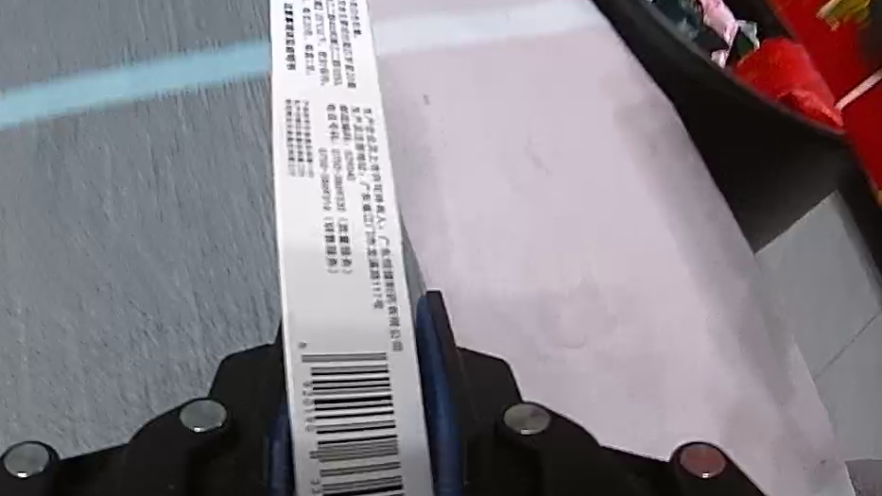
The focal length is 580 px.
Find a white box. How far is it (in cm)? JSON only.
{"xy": [334, 162], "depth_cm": 10.4}
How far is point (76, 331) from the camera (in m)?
0.142
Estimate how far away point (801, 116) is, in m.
0.173
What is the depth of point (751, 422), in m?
0.134
